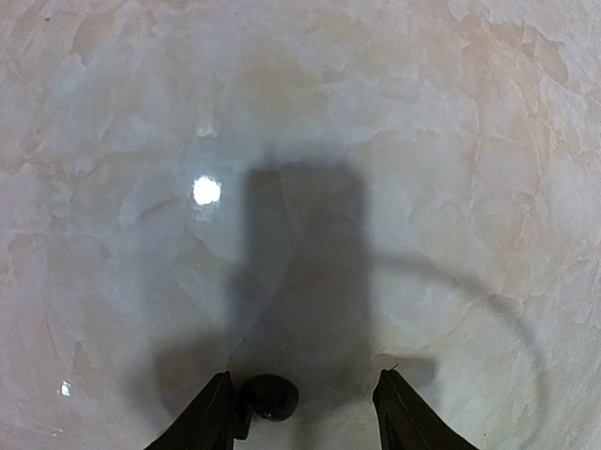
1. Estimate how far from the lens the spot at <412, 68> is. Answer in metres. Answer in JSON.
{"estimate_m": 0.100}
2. So how far is the spot at <144, 400> from the spot at <285, 321>, in metres? Answer in JSON.
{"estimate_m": 0.060}
3. Quick one: depth of the spot at <285, 321>, in metres? Answer in JSON.
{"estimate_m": 0.097}
4. Which is at a greater distance from the camera, the spot at <577, 291> or the spot at <190, 158>? Answer in JSON.
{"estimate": "spot at <577, 291>"}
5. Of the two, the spot at <520, 435> and the spot at <292, 133>, which is closest to the camera? Answer in JSON.
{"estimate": "spot at <292, 133>"}
6. Measure the straight-line distance from the spot at <190, 158> to the spot at <577, 291>. Answer in metres. Answer in JSON.
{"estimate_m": 0.188}
7. Is the spot at <144, 400> less than 0.2 m away from where the picture was taken? Answer in JSON.
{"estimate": true}
